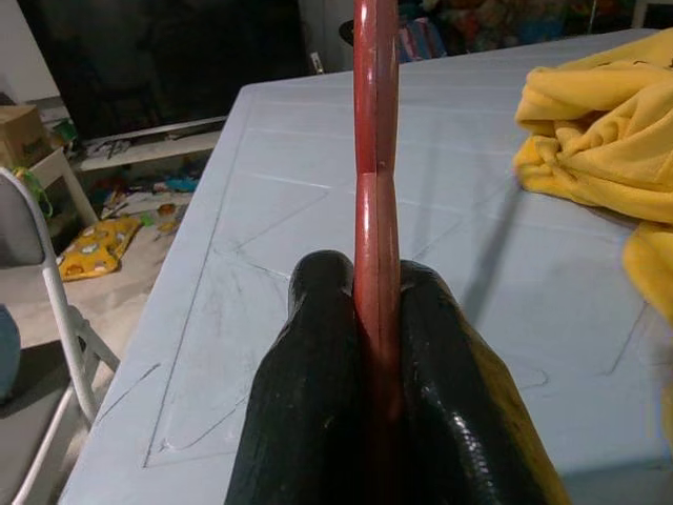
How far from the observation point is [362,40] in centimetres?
8.8

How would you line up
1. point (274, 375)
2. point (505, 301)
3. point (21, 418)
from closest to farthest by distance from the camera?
point (274, 375)
point (505, 301)
point (21, 418)

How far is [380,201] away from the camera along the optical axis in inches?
3.30

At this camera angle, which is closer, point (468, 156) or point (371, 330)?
point (371, 330)

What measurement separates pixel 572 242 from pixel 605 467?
13.9 centimetres

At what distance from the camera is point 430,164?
372 millimetres

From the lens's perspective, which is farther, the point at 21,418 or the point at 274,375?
the point at 21,418

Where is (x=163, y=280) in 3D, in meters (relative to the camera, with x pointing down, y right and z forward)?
(0.019, -0.115, 0.278)

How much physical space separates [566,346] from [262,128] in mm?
457

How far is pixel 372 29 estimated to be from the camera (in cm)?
8.7

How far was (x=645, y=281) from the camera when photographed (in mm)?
210

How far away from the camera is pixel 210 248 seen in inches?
11.94

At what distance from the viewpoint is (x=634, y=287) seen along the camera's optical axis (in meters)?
0.211

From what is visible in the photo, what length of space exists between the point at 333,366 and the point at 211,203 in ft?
1.093

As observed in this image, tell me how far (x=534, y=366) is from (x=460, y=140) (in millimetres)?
281

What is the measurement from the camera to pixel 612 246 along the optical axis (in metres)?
0.241

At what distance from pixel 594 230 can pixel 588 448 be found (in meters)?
0.150

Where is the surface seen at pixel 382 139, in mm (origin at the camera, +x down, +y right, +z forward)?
(-23, 9, 88)

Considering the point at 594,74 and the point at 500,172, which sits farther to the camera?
the point at 500,172

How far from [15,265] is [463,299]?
28.26 inches

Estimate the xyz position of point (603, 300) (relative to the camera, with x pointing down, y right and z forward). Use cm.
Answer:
(2.4, 12.8, 20.7)

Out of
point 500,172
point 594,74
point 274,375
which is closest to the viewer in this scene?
point 274,375

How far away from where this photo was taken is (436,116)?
0.487 metres
